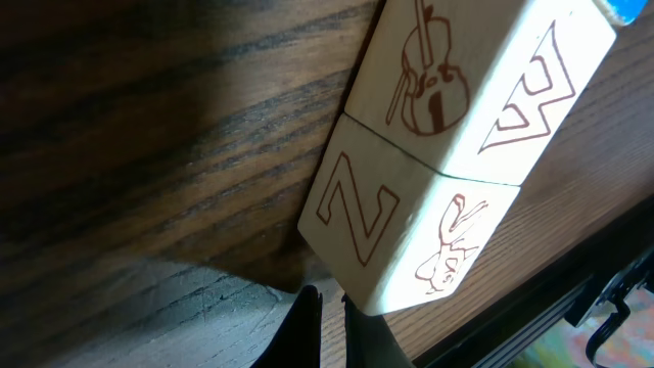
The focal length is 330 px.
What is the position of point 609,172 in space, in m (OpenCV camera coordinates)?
(0.168, -0.007, 0.196)

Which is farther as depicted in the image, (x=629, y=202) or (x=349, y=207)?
(x=629, y=202)

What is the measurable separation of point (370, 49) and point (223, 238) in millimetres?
50

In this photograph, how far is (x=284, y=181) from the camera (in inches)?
2.89

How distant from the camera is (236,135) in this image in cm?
6.2

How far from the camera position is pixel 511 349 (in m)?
0.211

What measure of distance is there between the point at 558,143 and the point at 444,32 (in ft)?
0.387

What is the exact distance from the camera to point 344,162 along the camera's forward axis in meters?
0.068

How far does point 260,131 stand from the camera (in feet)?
0.210

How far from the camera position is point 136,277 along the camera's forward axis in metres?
0.066

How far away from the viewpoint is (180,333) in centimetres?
8.1

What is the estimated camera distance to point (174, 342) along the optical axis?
8.1cm

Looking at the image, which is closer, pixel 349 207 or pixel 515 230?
pixel 349 207

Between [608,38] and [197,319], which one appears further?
[197,319]

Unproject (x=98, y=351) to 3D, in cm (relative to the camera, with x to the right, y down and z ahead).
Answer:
(-4.9, 3.6, 7.0)

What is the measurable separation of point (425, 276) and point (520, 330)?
0.594 feet
